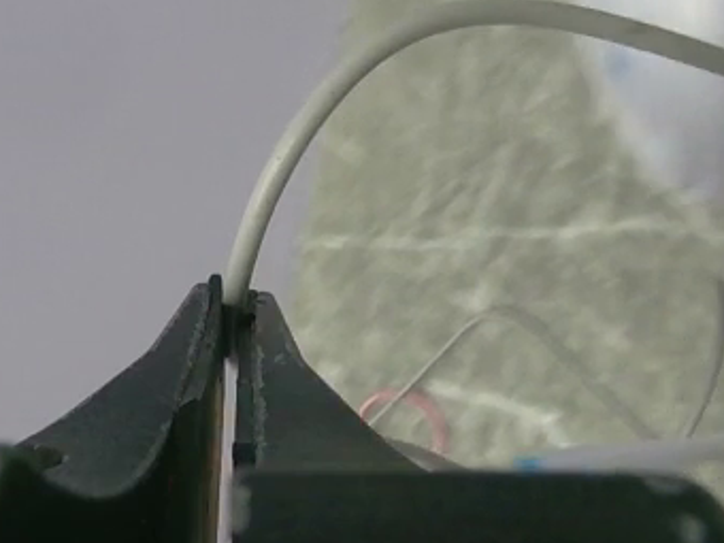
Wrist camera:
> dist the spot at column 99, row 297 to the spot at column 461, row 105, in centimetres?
29.5
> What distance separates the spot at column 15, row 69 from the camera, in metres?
0.521
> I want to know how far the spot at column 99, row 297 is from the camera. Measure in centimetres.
59.7
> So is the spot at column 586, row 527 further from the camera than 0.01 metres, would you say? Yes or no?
Yes
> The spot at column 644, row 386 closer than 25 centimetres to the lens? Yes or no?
No
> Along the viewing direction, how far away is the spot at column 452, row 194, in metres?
0.590
